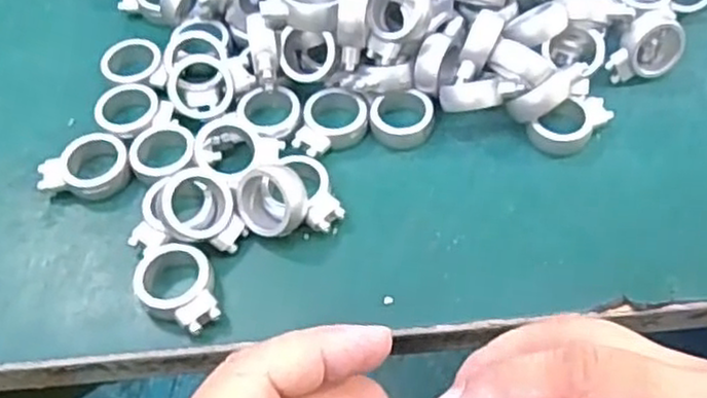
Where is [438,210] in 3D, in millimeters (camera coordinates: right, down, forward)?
(33, 4, 277)

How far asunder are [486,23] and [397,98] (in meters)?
0.047

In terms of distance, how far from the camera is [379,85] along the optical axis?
0.294m

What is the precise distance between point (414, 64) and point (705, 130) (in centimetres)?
12.1

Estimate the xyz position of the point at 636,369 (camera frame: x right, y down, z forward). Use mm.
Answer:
(68, 41, 172)

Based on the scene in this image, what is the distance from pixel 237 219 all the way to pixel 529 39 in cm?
13.4

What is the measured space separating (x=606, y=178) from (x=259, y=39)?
14.8 cm

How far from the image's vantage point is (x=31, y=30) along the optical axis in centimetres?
35.2

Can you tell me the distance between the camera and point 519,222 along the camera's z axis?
0.270m

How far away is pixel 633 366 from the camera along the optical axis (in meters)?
0.172

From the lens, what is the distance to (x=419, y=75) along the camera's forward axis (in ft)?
0.959

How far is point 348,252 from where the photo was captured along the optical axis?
0.269 m

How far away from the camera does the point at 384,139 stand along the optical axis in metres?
0.295

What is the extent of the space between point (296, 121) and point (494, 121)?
0.265ft

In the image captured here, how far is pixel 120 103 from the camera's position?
31.0 cm

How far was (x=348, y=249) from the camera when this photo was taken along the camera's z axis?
269 millimetres

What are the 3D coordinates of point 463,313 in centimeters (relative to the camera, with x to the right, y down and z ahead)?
(3.9, 4.0, 25.3)

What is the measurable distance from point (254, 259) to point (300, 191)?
1.20 inches
